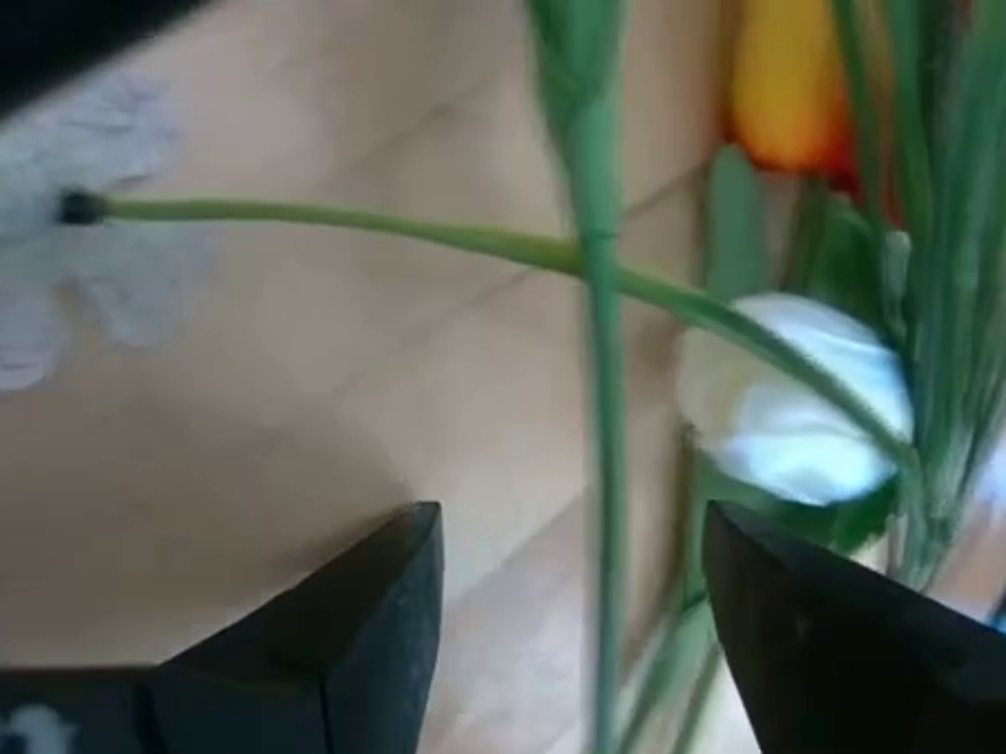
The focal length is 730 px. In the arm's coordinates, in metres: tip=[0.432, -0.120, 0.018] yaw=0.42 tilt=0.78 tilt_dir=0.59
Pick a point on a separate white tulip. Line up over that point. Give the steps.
Separate white tulip: at (786, 445)
Where the gripper would land: (499, 503)
Offset right in the picture ≈ 0.026 m
Offset up in the picture ≈ 0.012 m
Picture right, in the arm's axes = (cos(yaw), sin(yaw)) = (cos(0.42), sin(0.42)) = (0.913, 0.408)
Picture up, in the arm's axes = (-sin(yaw), cos(yaw)) = (-0.408, 0.913)
Move = offset right · picture right + offset up · picture up = 0.026 · (0.913, 0.408) + 0.012 · (-0.408, 0.913) = (0.019, 0.022) m
Target = tip + move = (0.432, -0.120) + (0.019, 0.022) = (0.451, -0.098) m
Length of the move = √(0.019² + 0.022²) = 0.029 m
Lined up before moving (within 0.02 m)? 0.029 ≥ 0.02, so no
